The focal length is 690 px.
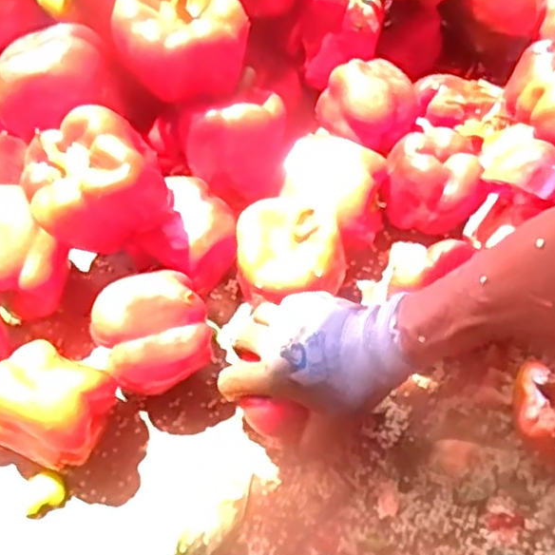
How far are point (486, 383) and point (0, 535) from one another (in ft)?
1.414

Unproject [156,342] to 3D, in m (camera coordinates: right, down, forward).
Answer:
(-0.094, 0.050, 0.527)

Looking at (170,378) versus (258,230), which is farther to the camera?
(258,230)

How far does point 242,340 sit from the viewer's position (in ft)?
1.809

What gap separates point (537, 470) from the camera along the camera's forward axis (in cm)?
59.7

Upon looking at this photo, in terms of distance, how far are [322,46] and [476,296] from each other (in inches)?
14.46

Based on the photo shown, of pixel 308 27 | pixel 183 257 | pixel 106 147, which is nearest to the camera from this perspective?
pixel 106 147

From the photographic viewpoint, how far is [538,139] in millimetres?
645

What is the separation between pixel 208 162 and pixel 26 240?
17.6cm

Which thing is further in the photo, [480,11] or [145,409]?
[480,11]

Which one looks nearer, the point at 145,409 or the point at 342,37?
the point at 145,409

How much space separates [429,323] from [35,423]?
28.6 centimetres

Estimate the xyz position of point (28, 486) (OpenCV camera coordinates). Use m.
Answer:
(-0.202, 0.170, 0.548)

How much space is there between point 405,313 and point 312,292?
102 mm

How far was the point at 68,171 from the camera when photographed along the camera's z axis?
53.8cm

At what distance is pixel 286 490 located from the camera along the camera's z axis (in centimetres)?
56.3

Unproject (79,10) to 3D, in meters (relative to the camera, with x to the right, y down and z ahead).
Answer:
(-0.174, -0.233, 0.606)

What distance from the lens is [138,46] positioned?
57.1 cm

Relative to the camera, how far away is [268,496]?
1.832ft

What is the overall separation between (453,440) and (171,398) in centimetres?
25.1

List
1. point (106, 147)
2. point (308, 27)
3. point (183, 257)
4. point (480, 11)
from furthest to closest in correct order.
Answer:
point (480, 11) → point (308, 27) → point (183, 257) → point (106, 147)

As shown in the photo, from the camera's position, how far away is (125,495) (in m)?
0.551

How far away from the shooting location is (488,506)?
58.3cm
